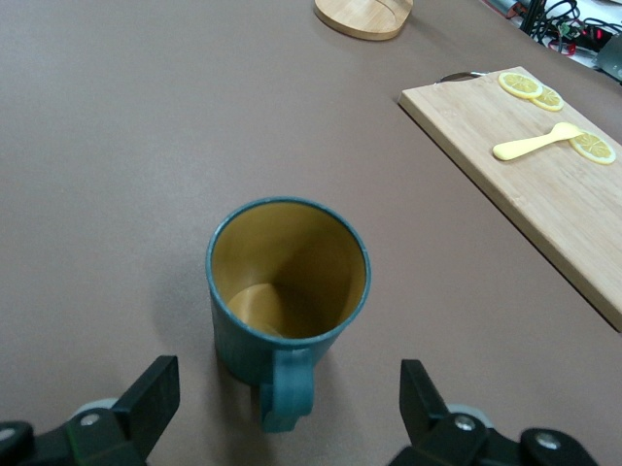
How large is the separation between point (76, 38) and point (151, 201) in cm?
24.8

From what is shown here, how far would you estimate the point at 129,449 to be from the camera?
0.088 metres

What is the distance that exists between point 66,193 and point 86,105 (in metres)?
0.110

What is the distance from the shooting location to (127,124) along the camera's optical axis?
34.8 centimetres

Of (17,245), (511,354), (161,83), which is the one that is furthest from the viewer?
(161,83)

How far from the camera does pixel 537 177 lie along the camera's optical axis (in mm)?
400

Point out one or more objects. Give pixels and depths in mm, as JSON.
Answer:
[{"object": "cup", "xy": [289, 291], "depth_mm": 280}, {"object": "wooden cutting board", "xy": [525, 165], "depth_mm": 407}]

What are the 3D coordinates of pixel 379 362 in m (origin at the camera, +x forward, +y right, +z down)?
(0.265, 0.046, 0.089)

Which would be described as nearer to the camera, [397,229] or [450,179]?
[397,229]

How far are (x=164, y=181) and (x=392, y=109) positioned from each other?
275 millimetres

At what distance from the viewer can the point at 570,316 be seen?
12.62 inches

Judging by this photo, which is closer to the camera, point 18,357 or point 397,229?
point 18,357

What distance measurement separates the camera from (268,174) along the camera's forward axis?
0.347 metres

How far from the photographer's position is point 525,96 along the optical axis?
48.7 cm

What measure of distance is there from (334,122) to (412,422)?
1.111ft

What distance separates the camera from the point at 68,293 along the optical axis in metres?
0.249

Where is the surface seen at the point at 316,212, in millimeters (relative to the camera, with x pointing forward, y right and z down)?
(211, 1, -14)

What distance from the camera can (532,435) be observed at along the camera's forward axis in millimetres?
98
